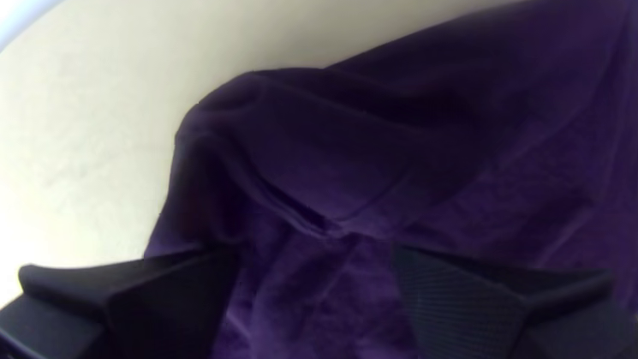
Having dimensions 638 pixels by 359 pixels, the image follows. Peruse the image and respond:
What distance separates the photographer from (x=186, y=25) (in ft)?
0.463

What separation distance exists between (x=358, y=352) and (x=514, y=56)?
209 millimetres

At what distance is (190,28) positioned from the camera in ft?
0.464

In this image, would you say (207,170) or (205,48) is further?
(205,48)

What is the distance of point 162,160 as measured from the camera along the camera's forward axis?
134mm

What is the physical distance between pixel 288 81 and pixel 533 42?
0.186 meters

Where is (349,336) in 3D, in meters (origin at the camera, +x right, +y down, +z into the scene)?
(0.016, 0.079, 0.133)

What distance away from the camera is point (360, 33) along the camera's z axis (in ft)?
0.514

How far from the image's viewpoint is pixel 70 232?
121 millimetres

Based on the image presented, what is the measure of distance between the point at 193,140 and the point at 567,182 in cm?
23.8

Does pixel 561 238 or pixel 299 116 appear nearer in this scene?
pixel 299 116

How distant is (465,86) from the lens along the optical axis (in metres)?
0.150

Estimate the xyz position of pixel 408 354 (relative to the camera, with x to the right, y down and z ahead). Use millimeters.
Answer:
(47, 92, 131)

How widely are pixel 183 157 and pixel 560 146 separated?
0.236 meters

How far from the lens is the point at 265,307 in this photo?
12.6 cm

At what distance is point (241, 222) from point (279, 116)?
0.050m

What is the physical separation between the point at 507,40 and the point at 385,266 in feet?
0.564

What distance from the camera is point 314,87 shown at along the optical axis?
0.446ft

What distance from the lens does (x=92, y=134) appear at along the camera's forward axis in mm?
128

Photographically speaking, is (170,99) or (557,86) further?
(557,86)

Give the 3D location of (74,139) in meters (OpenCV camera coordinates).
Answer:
(-0.140, -0.023, 0.125)
